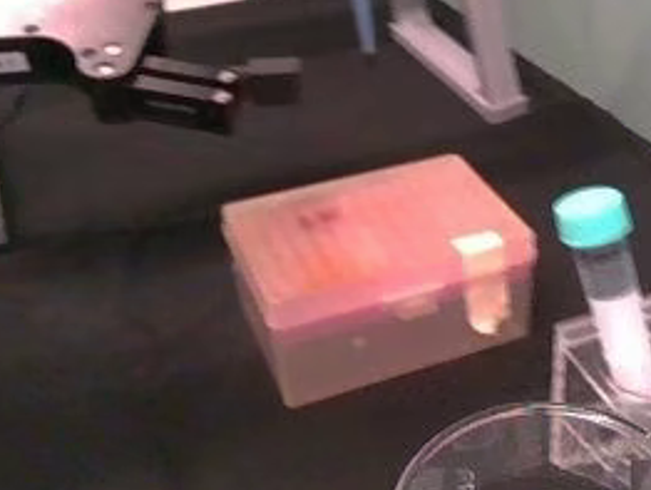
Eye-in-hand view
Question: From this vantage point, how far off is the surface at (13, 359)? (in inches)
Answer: 18 in

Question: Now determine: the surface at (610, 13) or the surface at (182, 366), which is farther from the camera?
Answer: the surface at (610, 13)

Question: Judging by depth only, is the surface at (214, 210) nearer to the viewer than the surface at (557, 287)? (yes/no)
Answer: no

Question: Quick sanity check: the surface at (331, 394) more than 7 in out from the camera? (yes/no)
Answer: yes

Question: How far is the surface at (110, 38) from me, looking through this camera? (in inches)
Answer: 14 in

